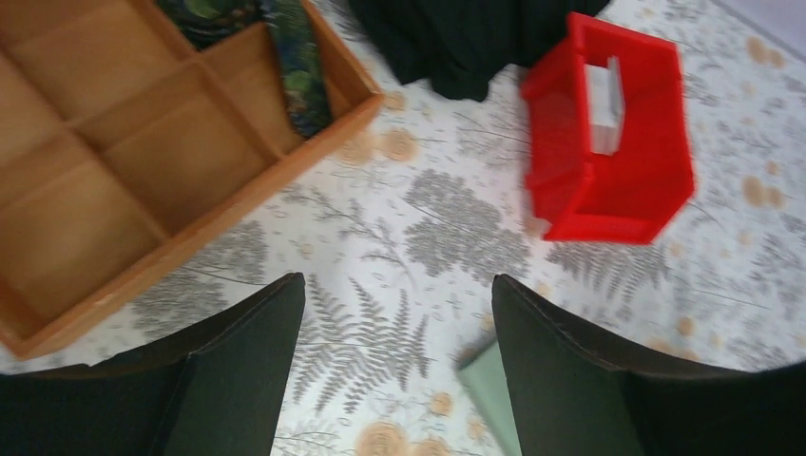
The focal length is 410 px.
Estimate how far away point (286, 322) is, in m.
0.13
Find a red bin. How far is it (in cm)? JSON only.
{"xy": [608, 199], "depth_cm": 40.5}
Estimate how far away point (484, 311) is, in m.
0.35
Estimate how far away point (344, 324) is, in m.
0.31
